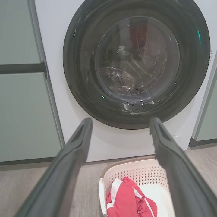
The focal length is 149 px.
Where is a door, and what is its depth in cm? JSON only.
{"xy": [136, 65], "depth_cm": 54.8}
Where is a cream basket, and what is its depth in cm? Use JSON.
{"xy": [126, 178], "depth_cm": 58.7}
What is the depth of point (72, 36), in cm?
42.0
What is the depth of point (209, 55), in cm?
49.9
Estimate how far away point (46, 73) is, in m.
0.488
